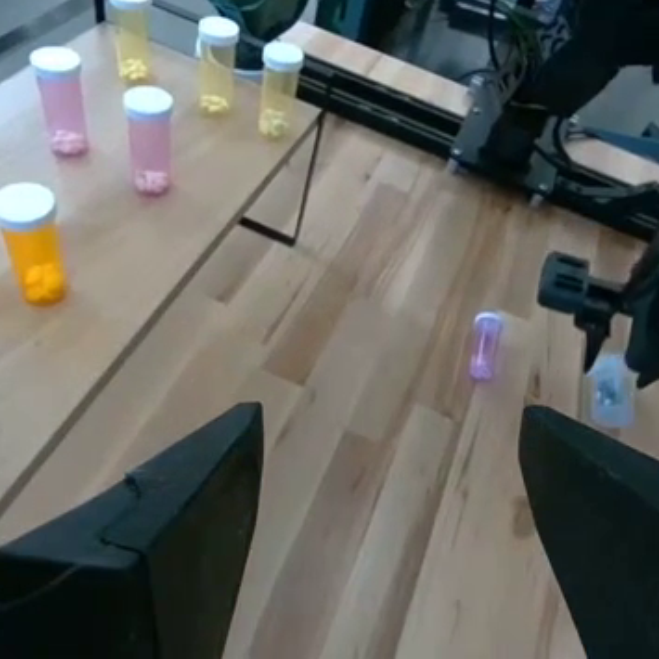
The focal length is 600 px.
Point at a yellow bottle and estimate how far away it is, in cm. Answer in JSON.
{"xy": [21, 203], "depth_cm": 27.7}
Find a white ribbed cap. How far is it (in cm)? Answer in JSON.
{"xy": [216, 26], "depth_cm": 41.5}
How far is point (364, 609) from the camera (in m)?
0.399
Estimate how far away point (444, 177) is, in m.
0.706
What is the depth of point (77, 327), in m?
0.308
